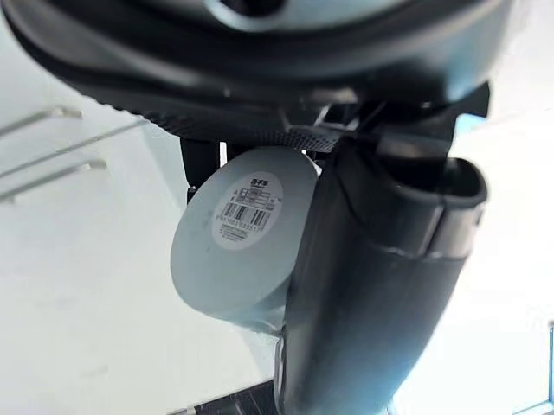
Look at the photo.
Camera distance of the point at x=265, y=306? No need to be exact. It's 8 centimeters away.
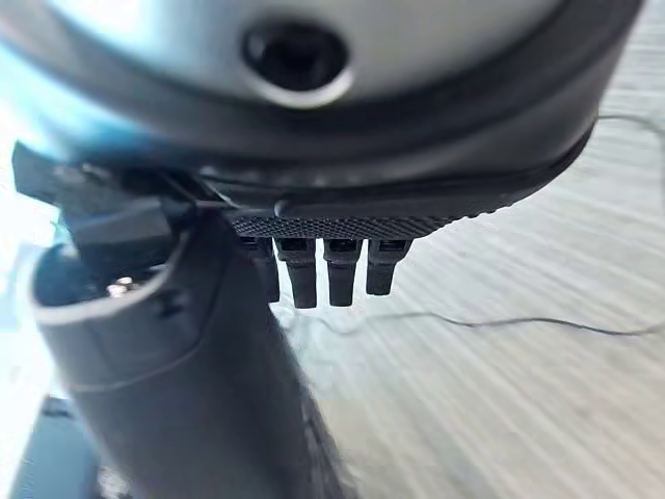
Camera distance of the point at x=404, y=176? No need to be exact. It's 6 centimeters away.
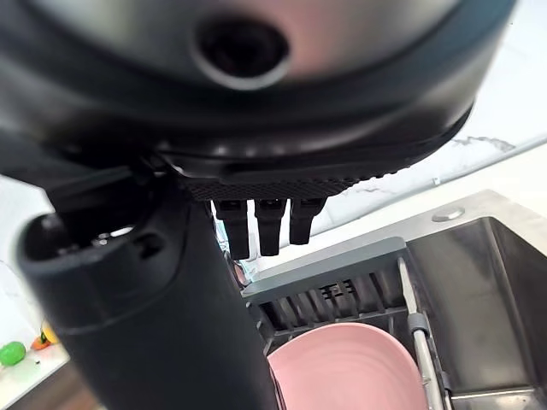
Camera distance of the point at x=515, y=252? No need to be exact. It's 23 centimeters away.
